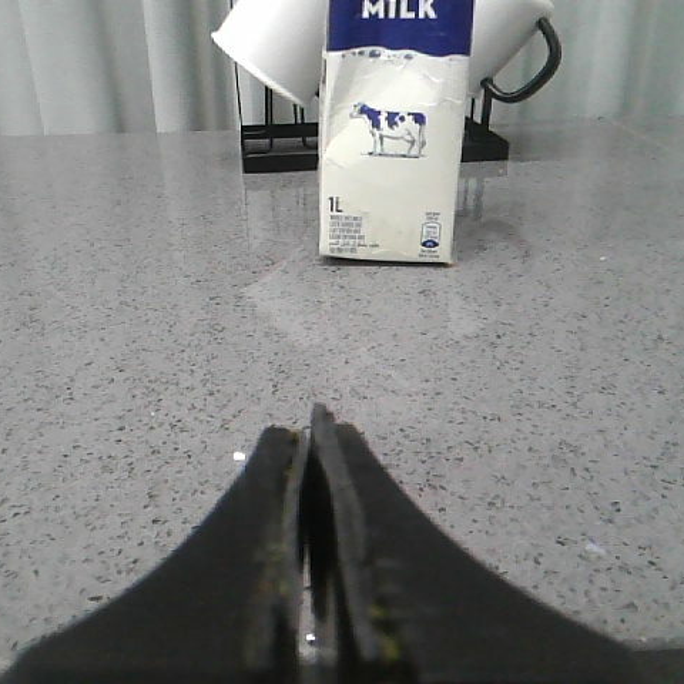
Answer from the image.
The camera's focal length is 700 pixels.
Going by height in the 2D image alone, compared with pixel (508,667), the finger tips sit higher.
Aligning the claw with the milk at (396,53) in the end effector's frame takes 49 mm right and 70 mm up.
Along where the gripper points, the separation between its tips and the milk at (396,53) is 265 mm.
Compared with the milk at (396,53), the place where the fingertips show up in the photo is lower.
